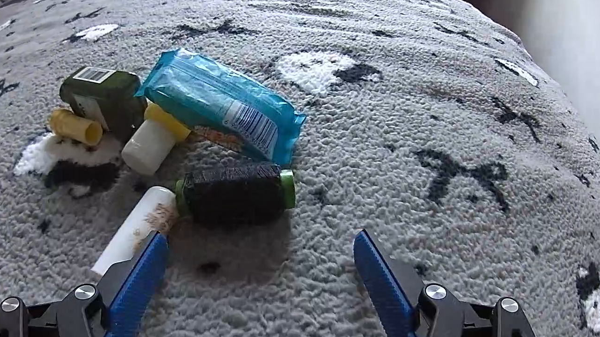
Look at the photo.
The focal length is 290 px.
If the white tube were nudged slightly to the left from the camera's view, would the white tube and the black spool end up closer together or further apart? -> Further apart
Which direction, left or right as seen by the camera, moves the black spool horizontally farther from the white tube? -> Right
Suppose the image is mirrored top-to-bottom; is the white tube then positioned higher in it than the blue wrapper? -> Yes
